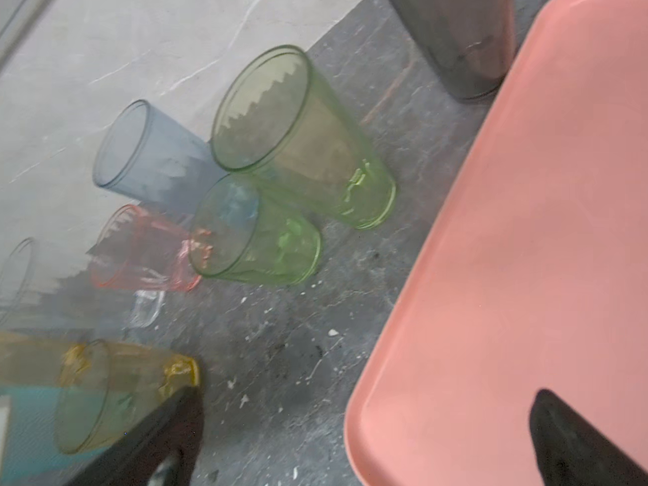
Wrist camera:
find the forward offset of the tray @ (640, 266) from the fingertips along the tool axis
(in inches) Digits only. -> 3.9
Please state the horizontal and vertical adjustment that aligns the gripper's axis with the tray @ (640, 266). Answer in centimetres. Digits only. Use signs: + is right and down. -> (16.3, 2.7)
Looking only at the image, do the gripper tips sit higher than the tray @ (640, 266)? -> no
